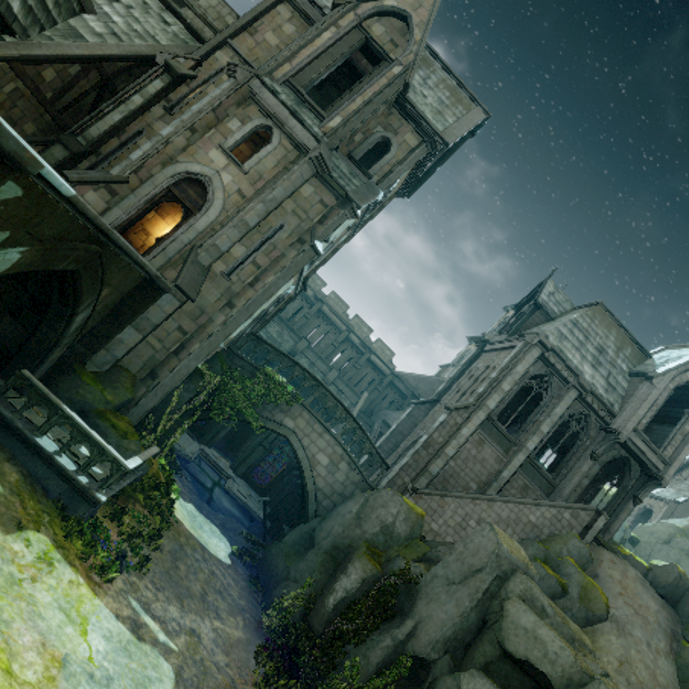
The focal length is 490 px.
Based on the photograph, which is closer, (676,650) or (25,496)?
(25,496)

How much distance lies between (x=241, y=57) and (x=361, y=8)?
5385 mm

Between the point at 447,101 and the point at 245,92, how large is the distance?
10123 mm

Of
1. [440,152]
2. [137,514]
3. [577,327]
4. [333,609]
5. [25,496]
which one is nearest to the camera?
[25,496]

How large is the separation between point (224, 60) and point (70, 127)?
6.73 metres

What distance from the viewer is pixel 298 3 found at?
69.3 feet

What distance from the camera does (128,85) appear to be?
2083cm

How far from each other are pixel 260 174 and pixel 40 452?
11.8 meters

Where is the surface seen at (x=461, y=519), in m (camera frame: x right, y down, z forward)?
(5.76, 8.43, 23.27)

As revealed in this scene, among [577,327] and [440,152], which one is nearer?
[440,152]

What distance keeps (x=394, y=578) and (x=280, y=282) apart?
37.9 feet

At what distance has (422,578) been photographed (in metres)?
17.5

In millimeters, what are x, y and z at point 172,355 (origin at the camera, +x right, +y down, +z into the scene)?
(-6091, 359, 18090)

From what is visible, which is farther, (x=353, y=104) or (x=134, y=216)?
(x=353, y=104)

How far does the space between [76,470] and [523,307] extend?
96.3 feet

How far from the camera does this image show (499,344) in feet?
104

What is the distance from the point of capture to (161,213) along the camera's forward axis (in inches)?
993

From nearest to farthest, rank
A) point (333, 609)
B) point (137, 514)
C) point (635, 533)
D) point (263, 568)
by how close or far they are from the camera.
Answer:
point (137, 514), point (333, 609), point (263, 568), point (635, 533)

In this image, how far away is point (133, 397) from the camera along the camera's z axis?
56.7ft

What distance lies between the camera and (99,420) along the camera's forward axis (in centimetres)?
1563

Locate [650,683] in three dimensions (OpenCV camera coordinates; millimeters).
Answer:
(11467, 12647, 17497)

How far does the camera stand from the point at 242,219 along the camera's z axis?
18146 millimetres

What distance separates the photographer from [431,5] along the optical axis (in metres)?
20.2
